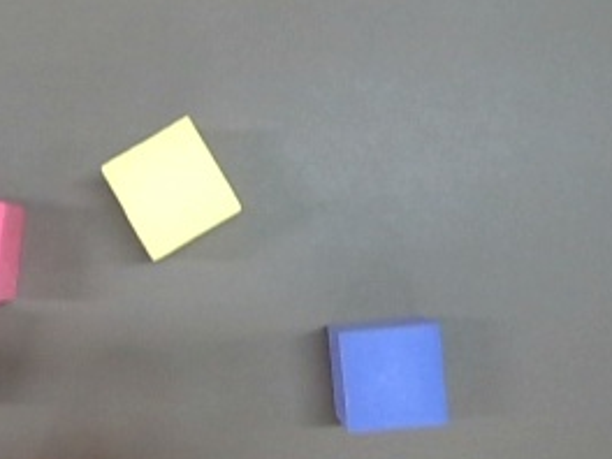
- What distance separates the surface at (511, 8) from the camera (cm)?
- ~59.1 centimeters.
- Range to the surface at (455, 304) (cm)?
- ~58.7 centimeters.
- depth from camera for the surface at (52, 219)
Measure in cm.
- ~56.5 centimeters.
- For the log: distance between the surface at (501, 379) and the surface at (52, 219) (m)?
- ~0.308 meters.
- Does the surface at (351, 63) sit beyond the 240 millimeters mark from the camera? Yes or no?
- Yes.
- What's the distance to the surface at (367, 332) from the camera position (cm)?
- ~52.2 centimeters.
